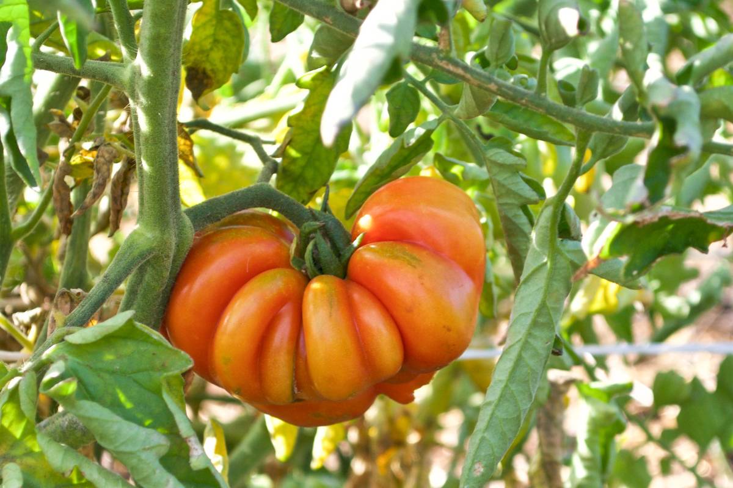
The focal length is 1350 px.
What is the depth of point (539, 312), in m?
0.45
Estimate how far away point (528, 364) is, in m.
0.45
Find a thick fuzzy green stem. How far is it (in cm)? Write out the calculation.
Location: (265, 202)
Endpoints: (186, 209), (347, 231)
Span in the image = sqrt((347 - 186)**2 + (231 - 209)**2) = 162 px
True span ~ 5.9 cm
Distance from the camera = focal length * true span / span in the image = 1350 * 5.9 / 162 = 49.2 cm
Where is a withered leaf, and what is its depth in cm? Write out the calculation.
Location: (120, 193)
Endpoints: (110, 236), (128, 157)
Span in the image = sqrt((128 - 110)**2 + (236 - 157)**2) = 81 px
True span ~ 3.0 cm
Distance from the camera = focal length * true span / span in the image = 1350 * 3.0 / 81 = 50.0 cm
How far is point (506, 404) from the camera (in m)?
0.44
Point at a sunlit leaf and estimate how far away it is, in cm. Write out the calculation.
Location: (309, 145)
Endpoints: (300, 200), (322, 69)
Span in the image = sqrt((322 - 300)**2 + (200 - 69)**2) = 133 px
True span ~ 5.2 cm
Distance from the camera = focal length * true span / span in the image = 1350 * 5.2 / 133 = 52.8 cm
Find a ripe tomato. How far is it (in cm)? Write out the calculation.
Location: (333, 312)
Endpoints: (176, 345), (482, 266)
Span in the image = sqrt((482 - 176)**2 + (345 - 266)**2) = 316 px
True span ~ 11.0 cm
Distance from the camera = focal length * true span / span in the image = 1350 * 11.0 / 316 = 47.0 cm
